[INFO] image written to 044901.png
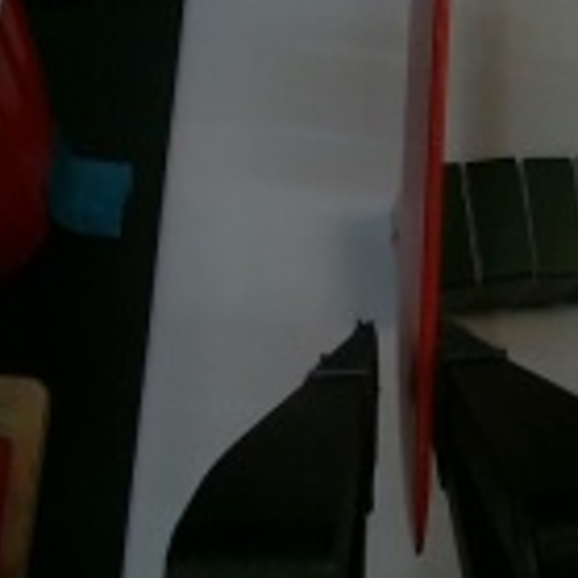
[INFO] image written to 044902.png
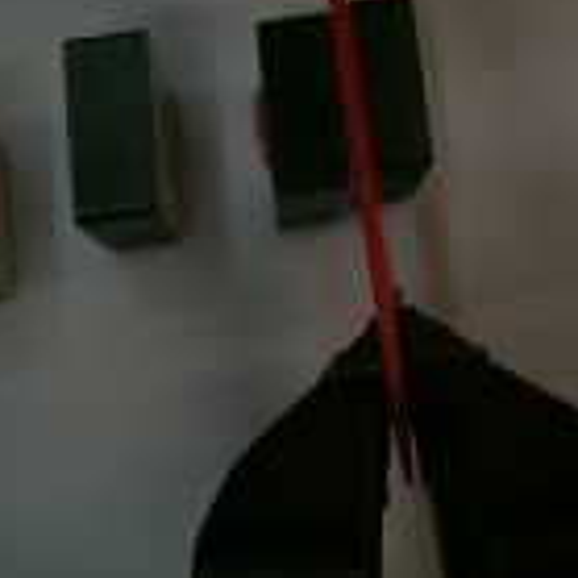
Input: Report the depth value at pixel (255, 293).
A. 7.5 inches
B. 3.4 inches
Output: A
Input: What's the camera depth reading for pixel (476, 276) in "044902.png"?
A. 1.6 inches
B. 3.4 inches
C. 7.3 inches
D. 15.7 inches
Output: C
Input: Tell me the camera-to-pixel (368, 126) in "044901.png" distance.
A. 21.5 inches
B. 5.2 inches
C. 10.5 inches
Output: C
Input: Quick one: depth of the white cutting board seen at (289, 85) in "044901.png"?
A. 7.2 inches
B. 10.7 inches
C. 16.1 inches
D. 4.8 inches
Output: B
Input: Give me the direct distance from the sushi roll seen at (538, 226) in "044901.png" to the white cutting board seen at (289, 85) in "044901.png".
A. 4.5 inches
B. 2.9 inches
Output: A
